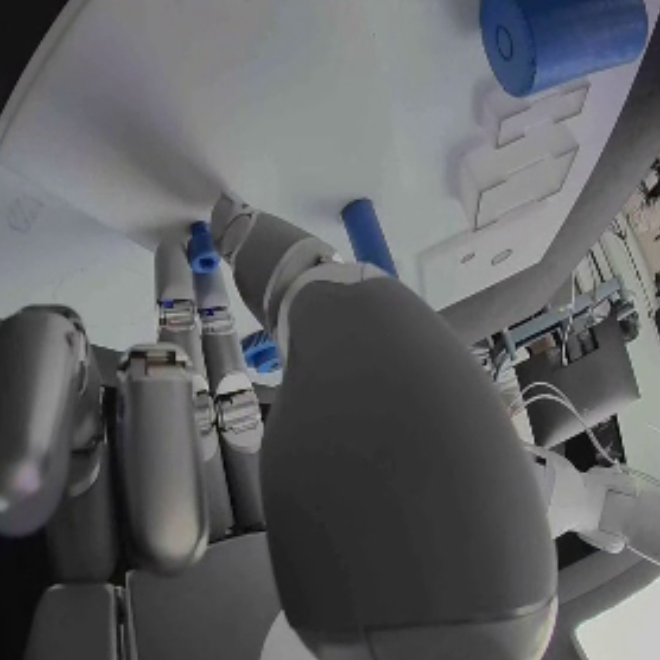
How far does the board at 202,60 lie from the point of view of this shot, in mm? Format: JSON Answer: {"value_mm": 78}
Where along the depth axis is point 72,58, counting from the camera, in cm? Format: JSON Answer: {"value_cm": 5.6}
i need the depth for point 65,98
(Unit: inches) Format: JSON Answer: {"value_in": 2.5}
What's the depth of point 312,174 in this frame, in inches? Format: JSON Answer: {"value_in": 5.4}
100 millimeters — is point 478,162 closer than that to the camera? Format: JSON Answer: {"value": false}
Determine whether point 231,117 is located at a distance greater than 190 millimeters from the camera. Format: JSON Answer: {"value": false}
